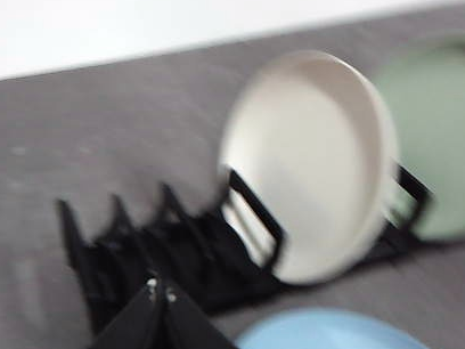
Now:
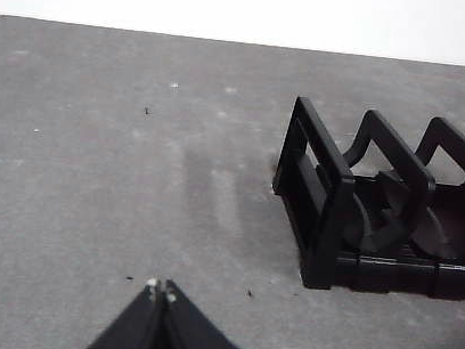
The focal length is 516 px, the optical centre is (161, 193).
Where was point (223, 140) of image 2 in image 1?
[20, 220]
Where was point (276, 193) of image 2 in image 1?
[71, 267]
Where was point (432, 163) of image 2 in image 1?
[188, 182]
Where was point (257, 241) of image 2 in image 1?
[58, 326]
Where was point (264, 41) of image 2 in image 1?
[43, 68]
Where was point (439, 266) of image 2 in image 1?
hidden
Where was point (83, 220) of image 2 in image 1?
out of view
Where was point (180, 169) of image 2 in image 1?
out of view
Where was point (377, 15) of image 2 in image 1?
[133, 22]
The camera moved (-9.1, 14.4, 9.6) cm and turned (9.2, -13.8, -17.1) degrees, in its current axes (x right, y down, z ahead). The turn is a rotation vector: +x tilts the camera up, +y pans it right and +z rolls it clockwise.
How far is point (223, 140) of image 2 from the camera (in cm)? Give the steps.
Same point in image 1: (20, 220)
Lens distortion: small
Without the rotation = (20, 220) rotated by (-9.2, 13.8, 17.1) degrees = (131, 277)
Parallax in y = 277 − 140 = 137 px
Pixels from centre = 277 − 193 = 84 px
Depth = (focal length × move down − pixels from centre × move ahead) / parallax = (516 × 14.4 − 84 × 9.6) / 137 = (7430.4 − 806.4) / 137 = 6624 / 137 = 48.4 cm
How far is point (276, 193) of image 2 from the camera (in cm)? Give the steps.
Same point in image 1: (71, 267)
Lens distortion: small
Without the rotation = (71, 267) rotated by (-9.2, 13.8, 17.1) degrees = (163, 339)
Parallax in y = 339 − 193 = 146 px
Pixels from centre = 339 − 193 = 146 px
Depth = (focal length × move down − pixels from centre × move ahead) / parallax = (516 × 14.4 − 146 × 9.6) / 146 = (7430.4 − 1401.6) / 146 = 6028.8 / 146 = 41.3 cm
